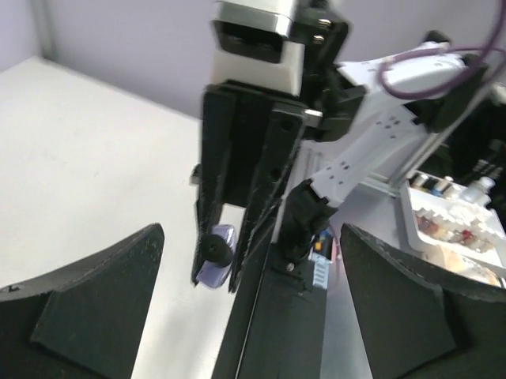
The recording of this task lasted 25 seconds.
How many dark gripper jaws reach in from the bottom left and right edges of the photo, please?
There are two dark jaws reaching in from the bottom edges.
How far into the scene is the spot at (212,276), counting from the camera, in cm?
19.2
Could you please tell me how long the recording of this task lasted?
The recording lasted 25 seconds.
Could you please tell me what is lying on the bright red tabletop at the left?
The tabletop at the left is actually white rather than red, and its visible surface looks bare.
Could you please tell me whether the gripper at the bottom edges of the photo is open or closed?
It is open.
